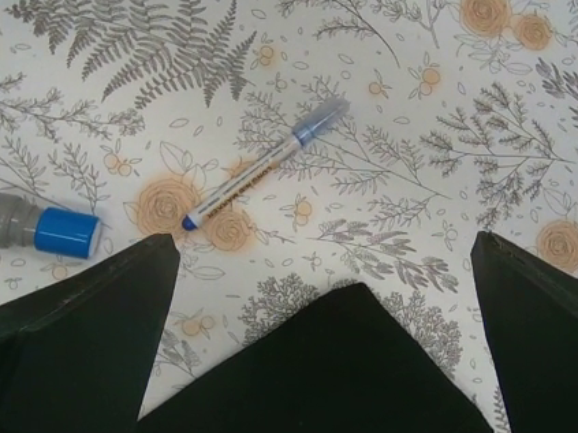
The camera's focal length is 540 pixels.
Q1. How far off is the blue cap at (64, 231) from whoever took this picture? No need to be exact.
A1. 31 centimetres.

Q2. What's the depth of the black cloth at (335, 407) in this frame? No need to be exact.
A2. 35 centimetres.

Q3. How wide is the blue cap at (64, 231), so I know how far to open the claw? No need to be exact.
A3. 3 centimetres.

